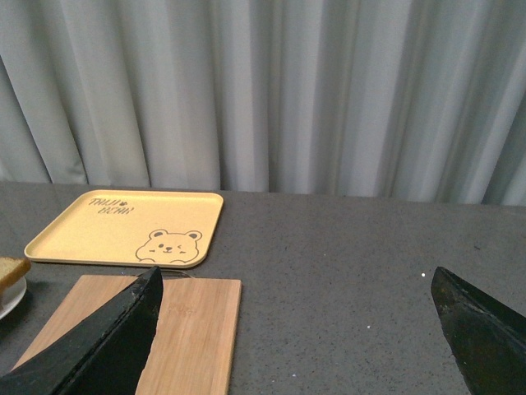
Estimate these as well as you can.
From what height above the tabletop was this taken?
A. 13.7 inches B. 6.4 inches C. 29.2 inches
A. 13.7 inches
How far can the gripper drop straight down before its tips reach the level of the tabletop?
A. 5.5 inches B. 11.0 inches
B. 11.0 inches
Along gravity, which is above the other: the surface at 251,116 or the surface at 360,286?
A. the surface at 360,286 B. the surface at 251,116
B. the surface at 251,116
